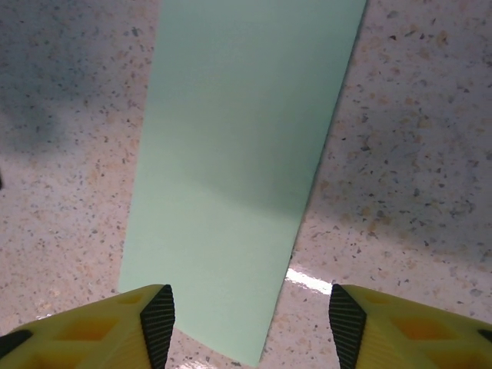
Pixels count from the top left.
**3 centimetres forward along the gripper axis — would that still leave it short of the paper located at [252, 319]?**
yep

